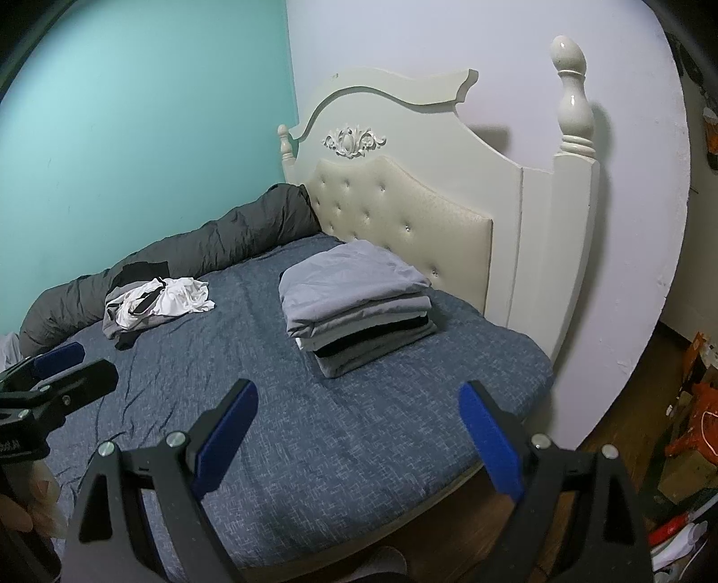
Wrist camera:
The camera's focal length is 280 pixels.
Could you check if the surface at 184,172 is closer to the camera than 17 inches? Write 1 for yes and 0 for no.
0
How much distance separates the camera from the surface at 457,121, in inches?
16.0 inches
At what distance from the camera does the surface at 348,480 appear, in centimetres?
30.4 centimetres
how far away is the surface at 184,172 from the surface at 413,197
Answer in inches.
44.1 inches
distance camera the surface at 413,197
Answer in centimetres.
60.0 centimetres
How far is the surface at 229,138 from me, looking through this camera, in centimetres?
105.7 centimetres
